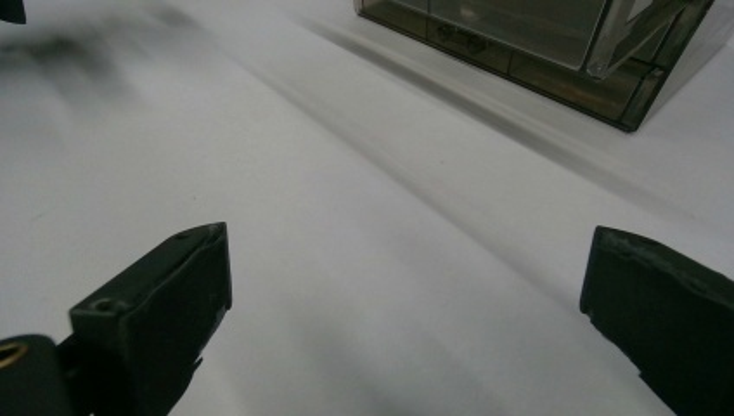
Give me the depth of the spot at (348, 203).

191 mm

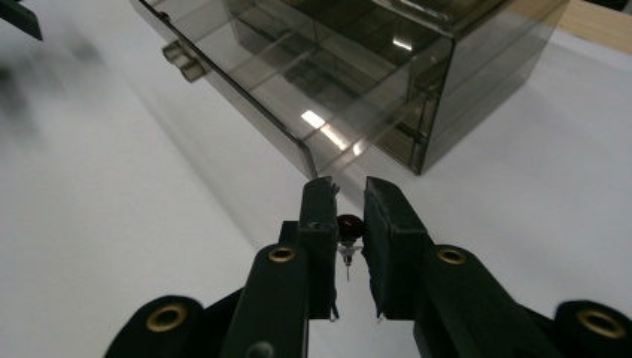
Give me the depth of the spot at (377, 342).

171 mm

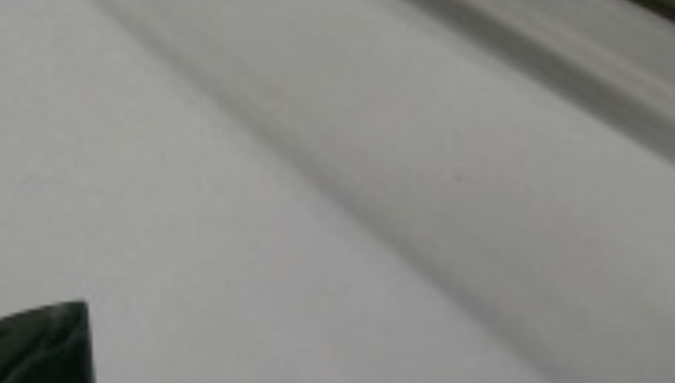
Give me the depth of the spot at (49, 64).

258 mm

